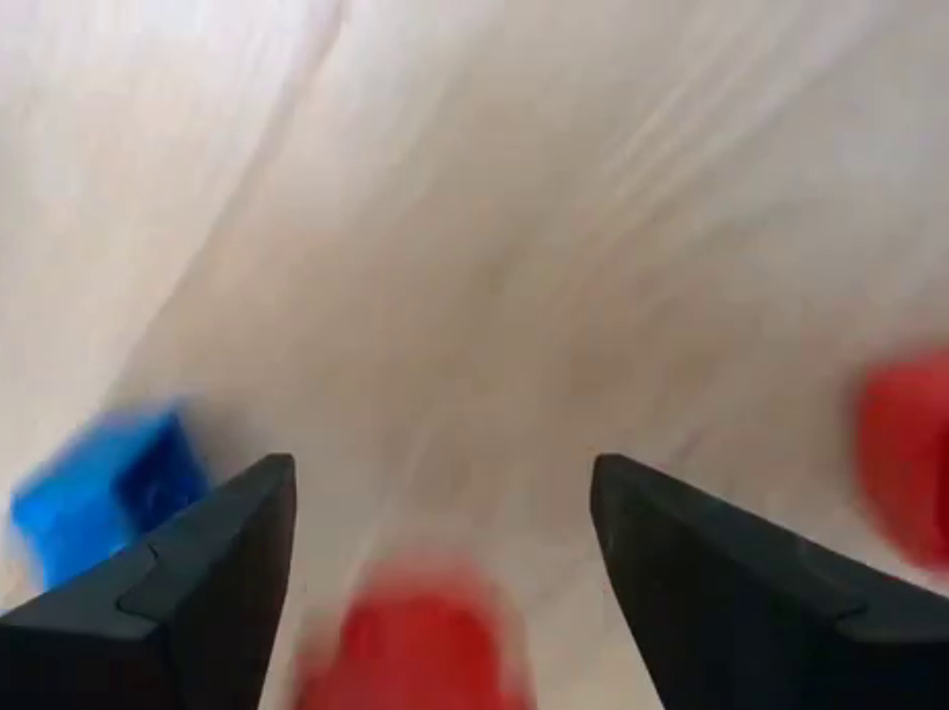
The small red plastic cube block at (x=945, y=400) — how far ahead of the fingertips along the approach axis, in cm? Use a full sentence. Depth-wise, along the approach, the small red plastic cube block at (x=945, y=400) lies in front of the fingers by 1.2 cm.
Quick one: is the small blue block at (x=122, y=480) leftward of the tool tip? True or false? true
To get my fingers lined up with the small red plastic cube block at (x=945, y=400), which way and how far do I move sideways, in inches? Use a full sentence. The horizontal offset in the image from the tool tip to the small red plastic cube block at (x=945, y=400) is 3.5 in right.
